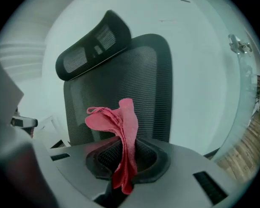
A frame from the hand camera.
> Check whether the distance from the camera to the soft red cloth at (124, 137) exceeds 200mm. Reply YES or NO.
NO
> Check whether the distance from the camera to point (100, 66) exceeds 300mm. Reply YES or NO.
NO
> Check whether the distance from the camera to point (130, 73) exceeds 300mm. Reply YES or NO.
NO
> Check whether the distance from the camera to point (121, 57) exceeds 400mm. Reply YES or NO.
NO
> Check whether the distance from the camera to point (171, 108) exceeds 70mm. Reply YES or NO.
YES
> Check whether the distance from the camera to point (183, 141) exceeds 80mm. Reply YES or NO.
YES
